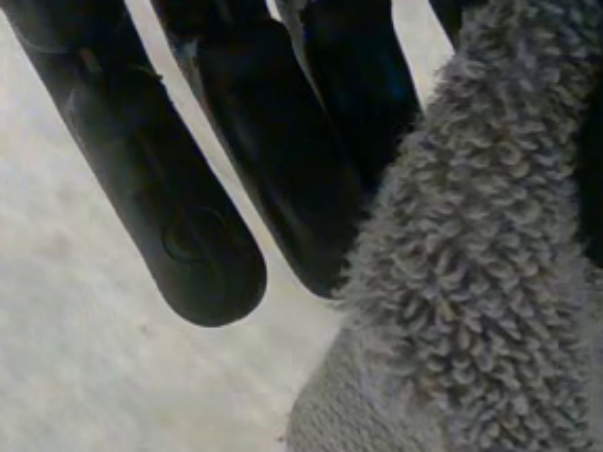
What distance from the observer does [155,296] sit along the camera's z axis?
2.070ft

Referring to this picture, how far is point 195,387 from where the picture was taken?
2.027ft

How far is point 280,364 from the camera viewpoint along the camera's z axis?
0.626 metres

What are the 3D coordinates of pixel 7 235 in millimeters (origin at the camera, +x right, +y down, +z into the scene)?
(-208, 8, 634)

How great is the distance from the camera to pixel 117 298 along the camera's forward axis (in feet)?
2.064

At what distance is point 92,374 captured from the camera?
0.615 m

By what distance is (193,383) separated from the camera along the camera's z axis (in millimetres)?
618

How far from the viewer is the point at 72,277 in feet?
2.067

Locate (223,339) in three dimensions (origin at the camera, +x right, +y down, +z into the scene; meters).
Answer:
(-0.057, 0.085, 0.627)

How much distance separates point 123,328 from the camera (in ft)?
2.047

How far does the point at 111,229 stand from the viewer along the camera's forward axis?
2.102 feet
